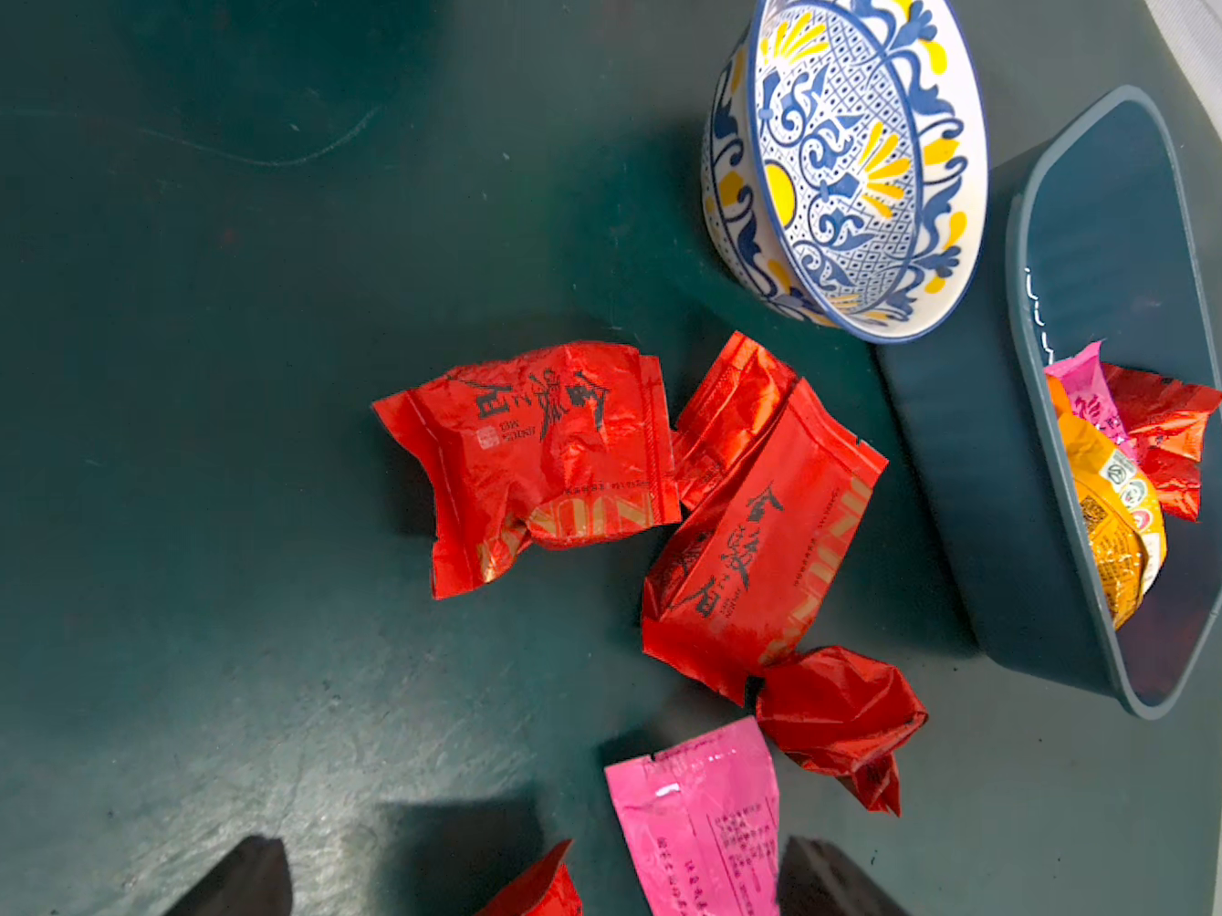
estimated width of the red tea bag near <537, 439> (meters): 0.051
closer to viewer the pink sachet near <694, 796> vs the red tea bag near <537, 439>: red tea bag
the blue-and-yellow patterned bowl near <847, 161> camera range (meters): 0.237
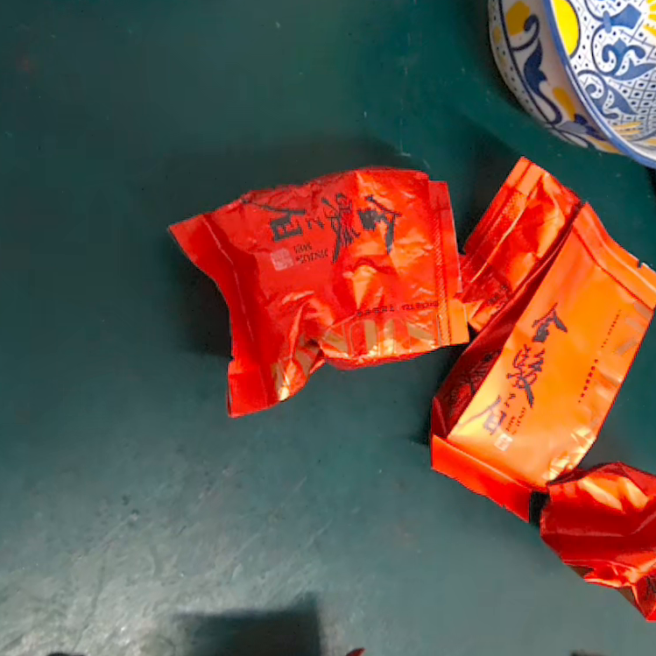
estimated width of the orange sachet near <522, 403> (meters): 0.055
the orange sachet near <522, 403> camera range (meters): 0.203
